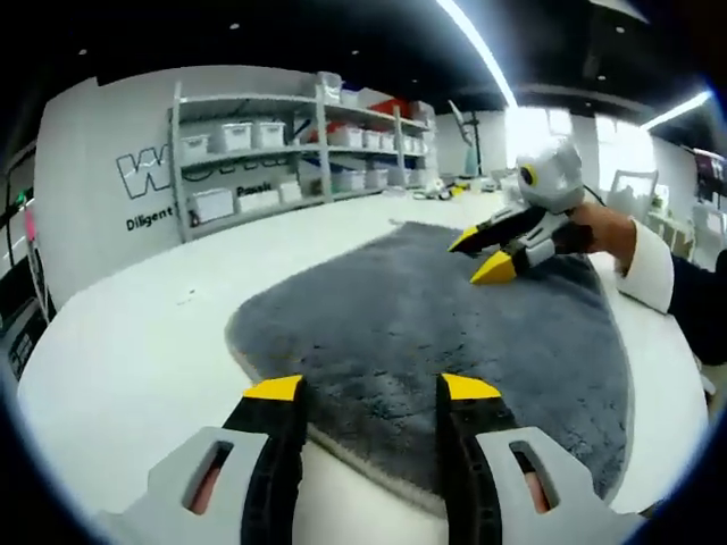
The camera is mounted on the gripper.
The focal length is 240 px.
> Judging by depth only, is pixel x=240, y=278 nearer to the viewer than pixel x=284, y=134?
Yes.
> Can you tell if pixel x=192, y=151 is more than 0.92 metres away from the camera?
Yes.
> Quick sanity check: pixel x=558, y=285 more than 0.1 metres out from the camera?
Yes.
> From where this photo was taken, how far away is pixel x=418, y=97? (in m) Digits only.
4.0
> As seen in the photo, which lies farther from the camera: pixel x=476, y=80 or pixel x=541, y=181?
pixel x=476, y=80
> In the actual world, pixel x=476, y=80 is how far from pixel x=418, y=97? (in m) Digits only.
1.3
